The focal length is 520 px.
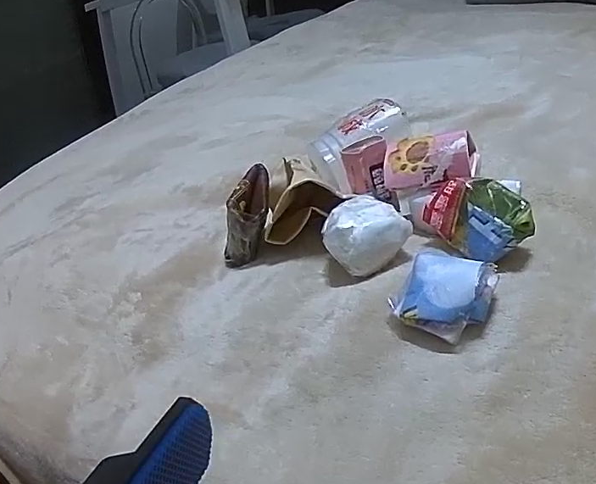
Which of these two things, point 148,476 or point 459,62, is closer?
point 148,476

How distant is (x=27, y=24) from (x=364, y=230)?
1573mm

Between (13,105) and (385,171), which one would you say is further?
(13,105)

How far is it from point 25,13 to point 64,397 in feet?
5.029

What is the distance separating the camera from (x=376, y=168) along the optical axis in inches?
13.11

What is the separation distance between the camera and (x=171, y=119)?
21.98 inches

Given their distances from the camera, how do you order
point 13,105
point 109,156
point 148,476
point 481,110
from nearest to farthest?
point 148,476
point 481,110
point 109,156
point 13,105

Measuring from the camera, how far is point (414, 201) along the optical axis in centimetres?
32.0

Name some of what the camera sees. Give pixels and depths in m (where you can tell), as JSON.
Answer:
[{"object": "blue-white wrapper", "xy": [447, 298], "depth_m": 0.240}, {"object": "white crumpled wad", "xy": [366, 235], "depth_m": 0.290}, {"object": "clear plastic bottle", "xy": [360, 131]}, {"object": "chair", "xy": [194, 60]}, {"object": "red-green packet", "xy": [483, 212], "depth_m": 0.272}, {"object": "brown wrapper", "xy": [247, 216], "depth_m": 0.327}]

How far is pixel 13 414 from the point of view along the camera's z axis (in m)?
0.274

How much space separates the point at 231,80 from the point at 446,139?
0.402 meters

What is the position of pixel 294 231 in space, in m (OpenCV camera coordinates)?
(-0.002, -0.006, 0.324)

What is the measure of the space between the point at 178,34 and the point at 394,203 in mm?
1662

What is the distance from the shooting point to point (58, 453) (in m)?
0.246

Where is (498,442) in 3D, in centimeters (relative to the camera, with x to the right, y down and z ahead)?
(8.4, 8.8, 20.2)

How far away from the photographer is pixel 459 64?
0.546 meters

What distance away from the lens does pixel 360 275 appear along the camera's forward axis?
0.294 metres

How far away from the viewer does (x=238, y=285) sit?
31.9 cm
